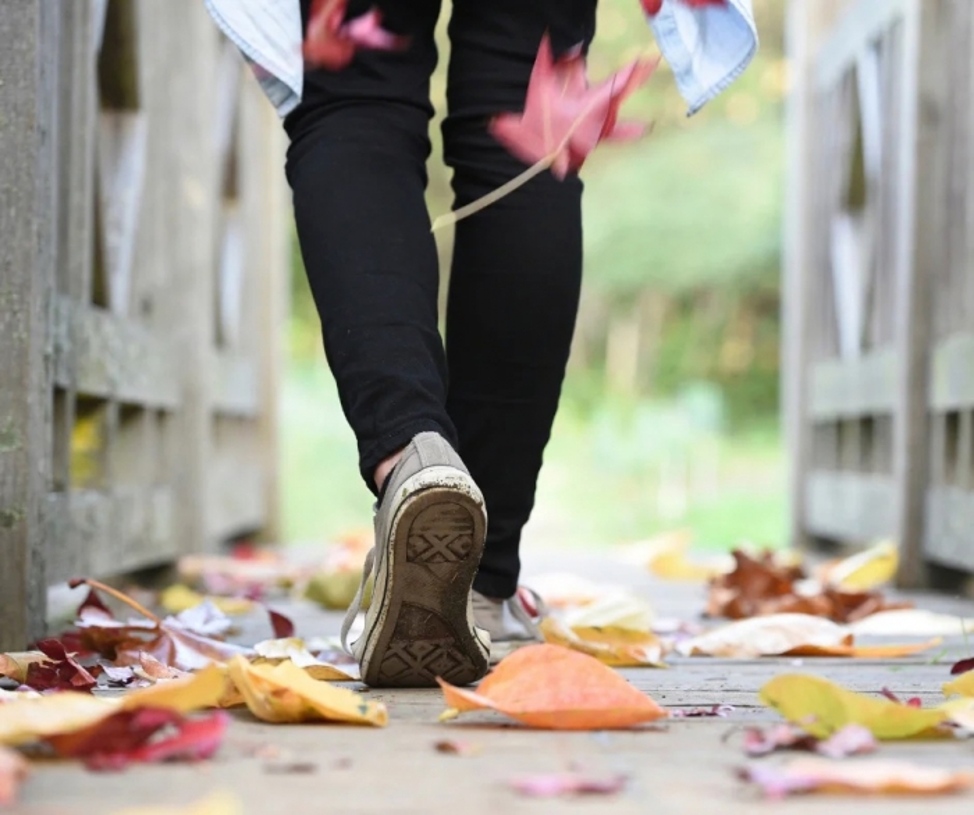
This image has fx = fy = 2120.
width check, the brown sneaker @ <423, 575> vs 0.5 ft: is it wider
[1] No
[2] Yes

1

Measure longest side of the orange leaf @ <557, 693>.
[1] 0.5 ft
[2] 0.2 ft
[3] 0.1 ft
[4] 0.3 ft

1

Which lies at the greater depth: the fallen leaf @ <791, 640> or the brown sneaker @ <423, 575>?
[1] the brown sneaker
[2] the fallen leaf

2

